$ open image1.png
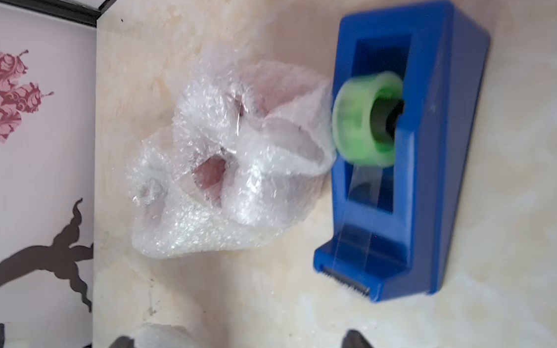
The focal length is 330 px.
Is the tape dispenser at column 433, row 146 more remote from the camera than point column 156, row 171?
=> No.
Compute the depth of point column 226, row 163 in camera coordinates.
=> About 24.8 cm.
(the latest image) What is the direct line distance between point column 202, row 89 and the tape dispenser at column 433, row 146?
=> About 15.4 cm.
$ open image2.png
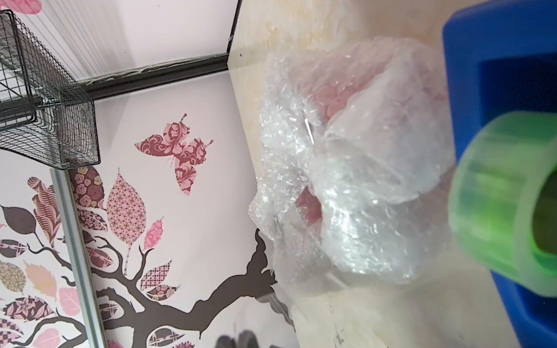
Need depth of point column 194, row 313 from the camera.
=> About 77.9 cm.
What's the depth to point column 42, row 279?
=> About 69.3 cm.
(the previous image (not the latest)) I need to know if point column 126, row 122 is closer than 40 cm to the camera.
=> No.
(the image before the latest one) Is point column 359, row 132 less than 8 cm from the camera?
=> No.
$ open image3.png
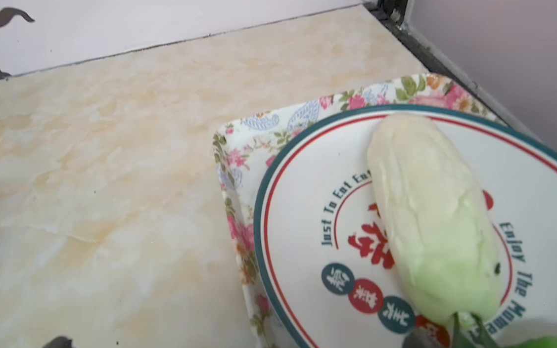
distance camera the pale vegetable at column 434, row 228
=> About 18.5 cm.
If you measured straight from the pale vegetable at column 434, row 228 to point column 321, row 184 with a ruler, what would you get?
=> About 8.2 cm.
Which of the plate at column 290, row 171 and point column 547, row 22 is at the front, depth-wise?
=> The plate at column 290, row 171.
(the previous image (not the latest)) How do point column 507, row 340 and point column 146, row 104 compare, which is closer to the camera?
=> Point column 507, row 340.
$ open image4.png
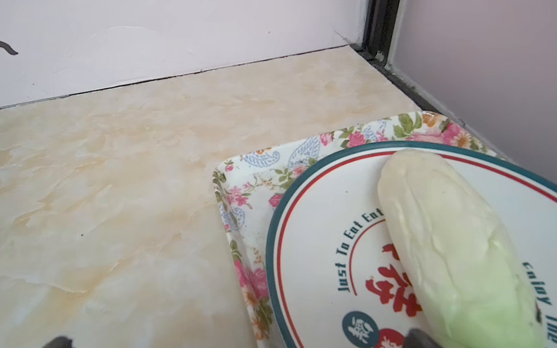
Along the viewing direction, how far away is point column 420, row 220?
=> About 19.8 cm.
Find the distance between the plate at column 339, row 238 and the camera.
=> About 22.9 cm.
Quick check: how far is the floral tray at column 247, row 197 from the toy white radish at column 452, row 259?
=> About 14.5 cm.
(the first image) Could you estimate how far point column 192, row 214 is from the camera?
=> About 27.2 cm.
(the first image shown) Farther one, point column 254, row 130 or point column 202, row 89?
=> Point column 202, row 89.
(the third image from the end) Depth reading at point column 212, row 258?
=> About 80.1 cm.
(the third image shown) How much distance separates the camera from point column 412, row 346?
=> About 9.7 cm.
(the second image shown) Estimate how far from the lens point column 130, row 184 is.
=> About 76.5 cm.
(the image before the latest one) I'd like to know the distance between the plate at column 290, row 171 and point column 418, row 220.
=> About 9.1 cm.
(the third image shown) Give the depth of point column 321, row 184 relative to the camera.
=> About 24.6 cm.
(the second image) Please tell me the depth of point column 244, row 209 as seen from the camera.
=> About 83.2 cm.
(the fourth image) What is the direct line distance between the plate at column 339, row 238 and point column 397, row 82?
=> About 29.9 cm.
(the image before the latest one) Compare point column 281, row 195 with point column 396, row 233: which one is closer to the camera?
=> Point column 396, row 233.
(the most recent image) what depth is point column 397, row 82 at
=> About 46.0 cm.
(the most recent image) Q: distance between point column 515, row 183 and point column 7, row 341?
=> About 34.0 cm.
